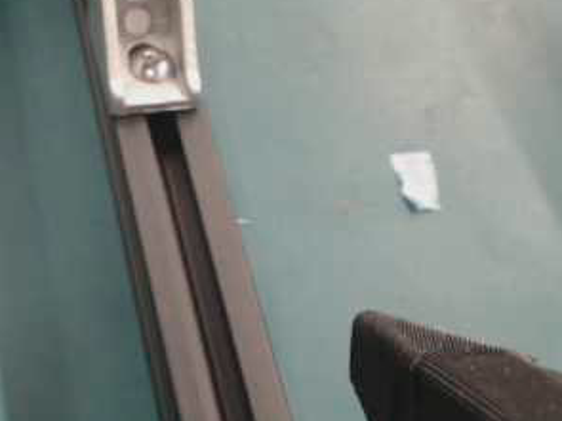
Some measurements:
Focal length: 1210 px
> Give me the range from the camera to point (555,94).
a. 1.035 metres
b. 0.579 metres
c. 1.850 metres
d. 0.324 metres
d
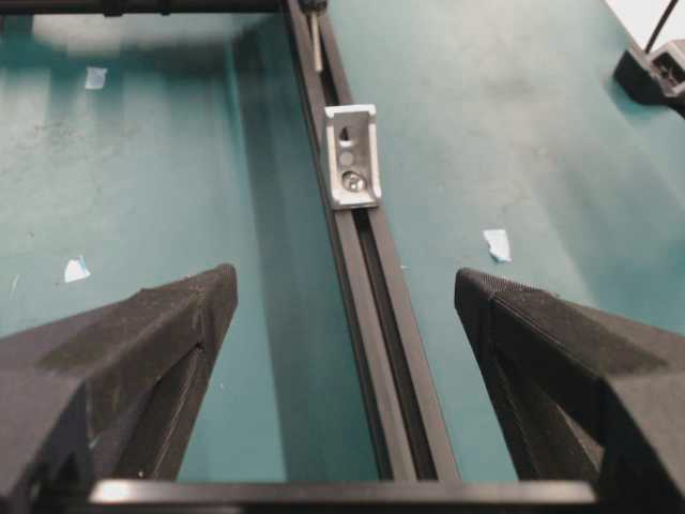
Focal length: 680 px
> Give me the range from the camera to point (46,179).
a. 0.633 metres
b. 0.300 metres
b
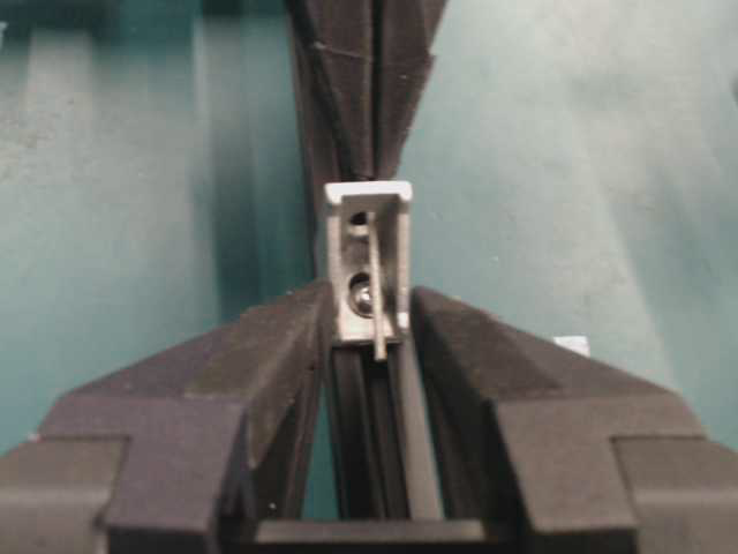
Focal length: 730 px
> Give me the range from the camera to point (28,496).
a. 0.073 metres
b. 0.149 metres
a
